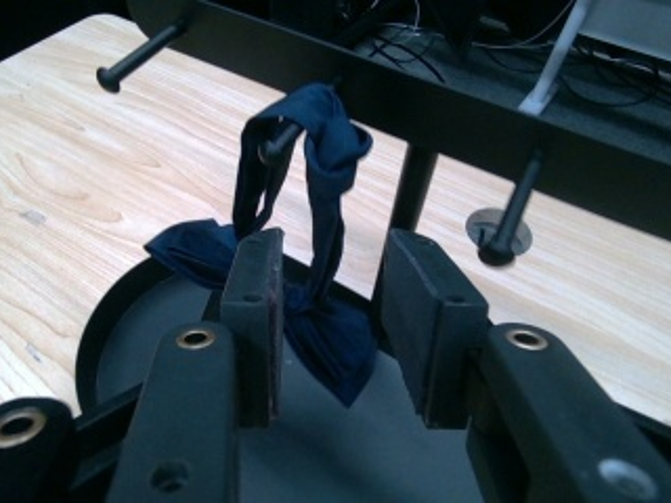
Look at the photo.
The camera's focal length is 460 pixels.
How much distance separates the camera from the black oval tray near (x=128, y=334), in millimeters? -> 287
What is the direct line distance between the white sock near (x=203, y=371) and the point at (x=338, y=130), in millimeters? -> Not found
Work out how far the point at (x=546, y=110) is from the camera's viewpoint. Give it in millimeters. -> 1582
